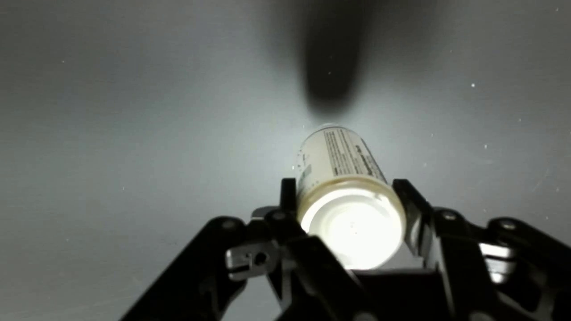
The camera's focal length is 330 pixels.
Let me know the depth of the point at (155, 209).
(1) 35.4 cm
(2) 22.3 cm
1

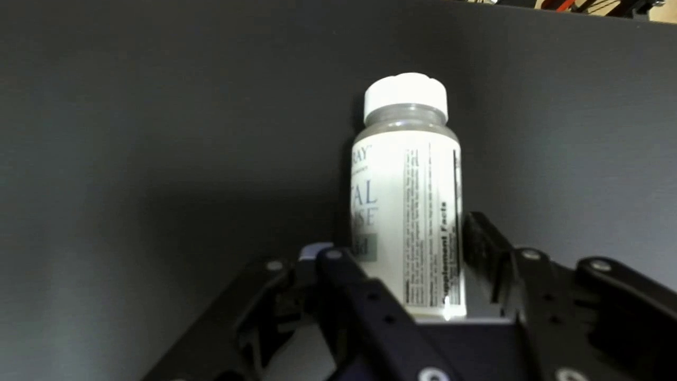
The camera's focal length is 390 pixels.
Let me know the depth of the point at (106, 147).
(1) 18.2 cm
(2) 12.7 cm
1

